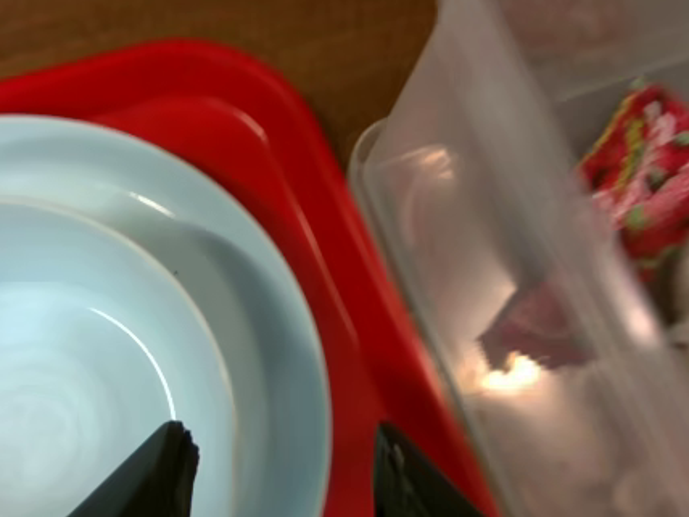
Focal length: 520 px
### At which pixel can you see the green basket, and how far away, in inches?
not in the image

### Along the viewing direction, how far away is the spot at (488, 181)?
8 in

